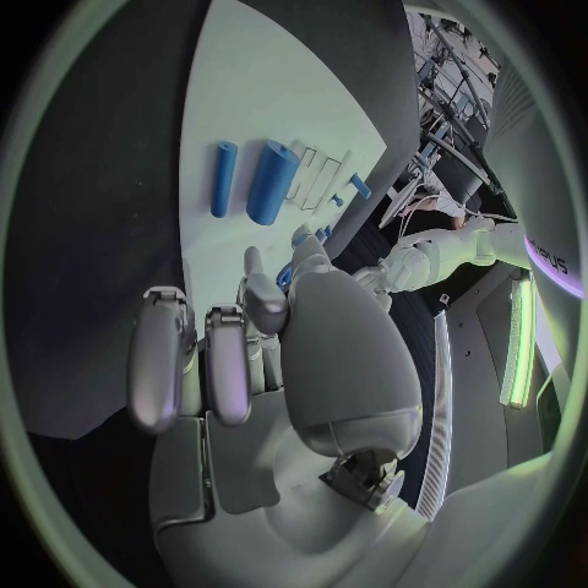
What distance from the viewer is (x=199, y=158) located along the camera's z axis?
9.2 cm

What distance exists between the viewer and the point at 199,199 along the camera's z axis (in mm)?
116

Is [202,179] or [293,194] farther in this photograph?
[293,194]

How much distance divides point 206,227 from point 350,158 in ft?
0.75

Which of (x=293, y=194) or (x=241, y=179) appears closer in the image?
(x=241, y=179)

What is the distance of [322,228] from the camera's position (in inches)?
13.81

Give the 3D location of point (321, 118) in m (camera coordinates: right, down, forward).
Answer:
(0.033, -0.146, 0.132)

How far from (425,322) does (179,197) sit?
3.00m

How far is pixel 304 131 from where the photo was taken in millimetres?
135

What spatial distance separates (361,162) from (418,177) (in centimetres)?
150.7

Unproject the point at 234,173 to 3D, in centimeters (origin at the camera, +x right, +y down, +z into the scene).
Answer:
(-4.7, -8.2, 12.2)

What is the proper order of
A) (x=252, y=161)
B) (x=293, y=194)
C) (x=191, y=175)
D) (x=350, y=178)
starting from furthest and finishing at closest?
(x=350, y=178) > (x=293, y=194) > (x=252, y=161) > (x=191, y=175)

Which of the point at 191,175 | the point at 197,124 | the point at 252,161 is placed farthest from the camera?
the point at 252,161

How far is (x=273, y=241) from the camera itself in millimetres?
255

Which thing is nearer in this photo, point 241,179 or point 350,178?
point 241,179

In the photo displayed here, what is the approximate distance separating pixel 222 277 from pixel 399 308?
2.04 m

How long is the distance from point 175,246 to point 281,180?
0.11m

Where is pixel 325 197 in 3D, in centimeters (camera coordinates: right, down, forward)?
(5.9, -12.6, 25.1)

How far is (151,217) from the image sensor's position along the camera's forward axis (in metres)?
0.10

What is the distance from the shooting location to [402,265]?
31.3 cm

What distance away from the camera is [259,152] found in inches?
4.84

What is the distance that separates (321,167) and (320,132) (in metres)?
0.03

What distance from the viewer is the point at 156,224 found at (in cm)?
10.3
